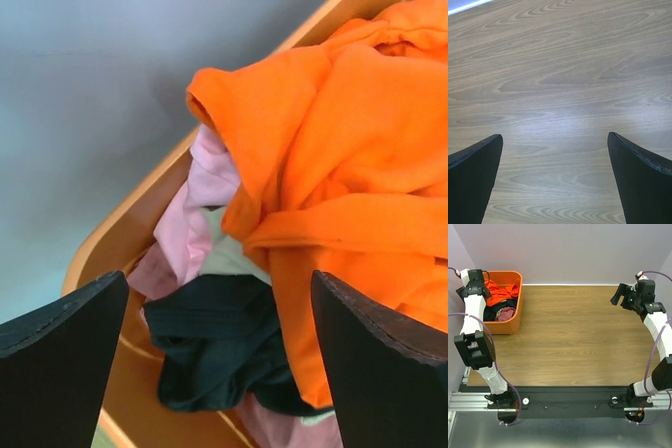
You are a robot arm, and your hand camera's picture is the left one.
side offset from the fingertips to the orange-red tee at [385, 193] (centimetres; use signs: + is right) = 6.8
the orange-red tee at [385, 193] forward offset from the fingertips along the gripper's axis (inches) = 1.2
